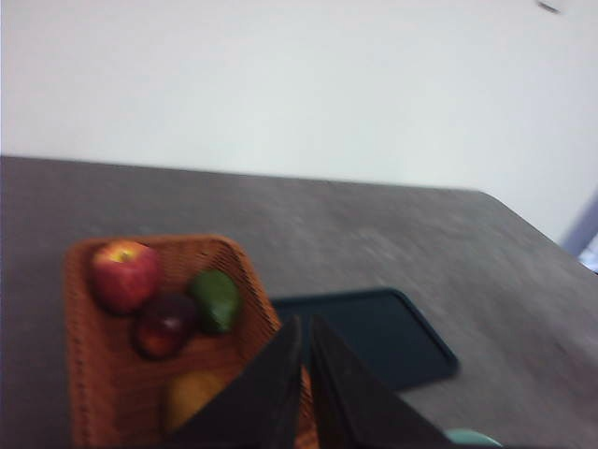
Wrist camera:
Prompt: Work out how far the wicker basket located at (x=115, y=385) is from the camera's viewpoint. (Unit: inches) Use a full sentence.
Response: In camera coordinates, the wicker basket located at (x=115, y=385) has a depth of 16 in.

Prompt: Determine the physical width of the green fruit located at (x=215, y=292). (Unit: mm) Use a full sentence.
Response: The span of the green fruit located at (x=215, y=292) from edge to edge is 45 mm.

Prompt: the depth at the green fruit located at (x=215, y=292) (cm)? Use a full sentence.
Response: In camera coordinates, the green fruit located at (x=215, y=292) has a depth of 46 cm.

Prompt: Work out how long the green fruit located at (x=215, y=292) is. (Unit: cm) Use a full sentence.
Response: Taking its longest dimension, the green fruit located at (x=215, y=292) measures about 7 cm.

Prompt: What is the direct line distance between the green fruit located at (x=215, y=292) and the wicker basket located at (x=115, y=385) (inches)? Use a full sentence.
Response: Measured in 3D, the distance from the green fruit located at (x=215, y=292) to the wicker basket located at (x=115, y=385) is 5 in.

